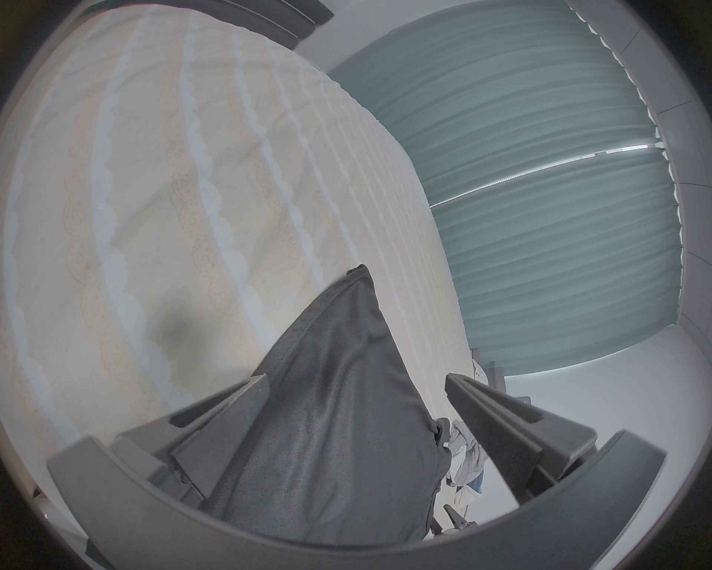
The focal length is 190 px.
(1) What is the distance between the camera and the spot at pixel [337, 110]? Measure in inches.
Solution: 12.9 inches
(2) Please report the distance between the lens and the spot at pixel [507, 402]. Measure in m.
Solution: 0.055 meters
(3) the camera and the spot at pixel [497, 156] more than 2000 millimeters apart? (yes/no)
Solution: no
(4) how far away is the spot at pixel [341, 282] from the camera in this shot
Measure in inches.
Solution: 8.0 inches
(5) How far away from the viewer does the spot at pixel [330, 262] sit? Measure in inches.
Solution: 8.3 inches
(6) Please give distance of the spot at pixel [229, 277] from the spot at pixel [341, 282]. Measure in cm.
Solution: 11.1 centimeters
